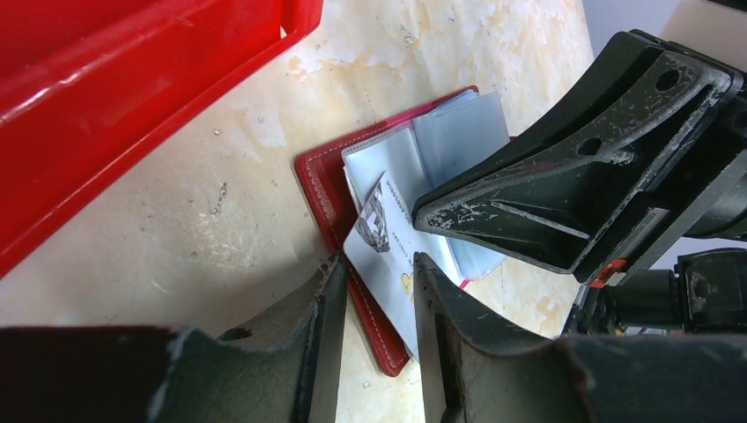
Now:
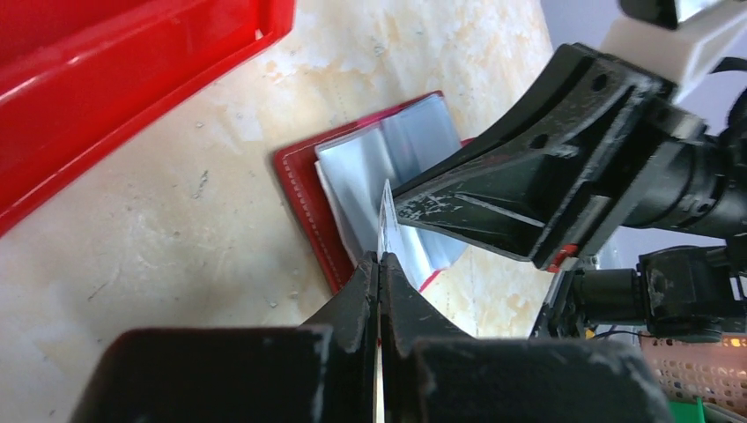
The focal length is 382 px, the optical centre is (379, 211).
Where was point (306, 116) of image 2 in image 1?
[331, 117]
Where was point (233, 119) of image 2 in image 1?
[254, 123]
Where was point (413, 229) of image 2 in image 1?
[443, 238]
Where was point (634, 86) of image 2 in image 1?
[712, 85]
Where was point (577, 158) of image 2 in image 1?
[633, 165]
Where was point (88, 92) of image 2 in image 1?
[87, 114]
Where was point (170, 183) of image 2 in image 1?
[186, 199]
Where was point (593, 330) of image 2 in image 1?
[623, 332]
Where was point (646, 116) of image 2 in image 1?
[720, 120]
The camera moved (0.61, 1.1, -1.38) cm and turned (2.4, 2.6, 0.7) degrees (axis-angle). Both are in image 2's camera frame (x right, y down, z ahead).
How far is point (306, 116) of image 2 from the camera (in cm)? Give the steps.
Match in image 1: (331, 117)
Lens distortion: small
Corrected for the turn = (331, 117) rotated by (-2.4, -2.6, -0.7) degrees = (313, 134)
Parallax in y = 134 − 116 = 18 px
Pixels from centre = 134 − 211 = -77 px
Depth = (focal length × move down − pixels from centre × move ahead) ÷ parallax = (382 × 1.1 − (-77) × (-1.38)) ÷ 18 = (420.2 − 106.26) ÷ 18 = 313.94 ÷ 18 = 17.4 cm
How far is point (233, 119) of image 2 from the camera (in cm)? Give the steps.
Match in image 1: (254, 123)
Lens distortion: small
Corrected for the turn = (254, 123) rotated by (-2.4, -2.6, -0.7) degrees = (235, 140)
Parallax in y = 140 − 119 = 21 px
Pixels from centre = 140 − 211 = -71 px
Depth = (focal length × move down − pixels from centre × move ahead) ÷ parallax = (382 × 1.1 − (-71) × (-1.38)) ÷ 21 = (420.2 − 97.98) ÷ 21 = 322.22 ÷ 21 = 15.3 cm
